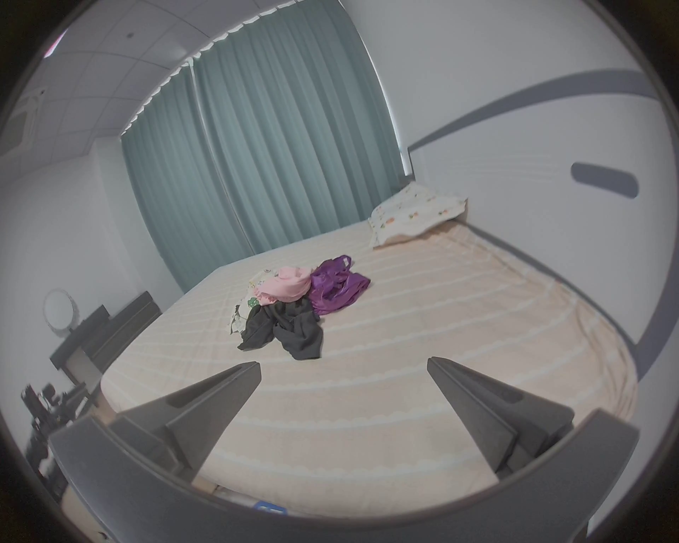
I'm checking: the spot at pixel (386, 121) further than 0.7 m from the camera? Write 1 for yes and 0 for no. 1
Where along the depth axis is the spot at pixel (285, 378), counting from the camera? About 0.35 m.
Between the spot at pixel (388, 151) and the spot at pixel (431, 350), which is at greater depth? The spot at pixel (388, 151).
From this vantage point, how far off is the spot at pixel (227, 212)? About 1.76 m.
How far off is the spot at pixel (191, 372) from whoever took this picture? About 0.42 m.
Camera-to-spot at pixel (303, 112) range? About 1.29 m.
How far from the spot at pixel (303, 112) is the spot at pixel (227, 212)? About 1.27 m.
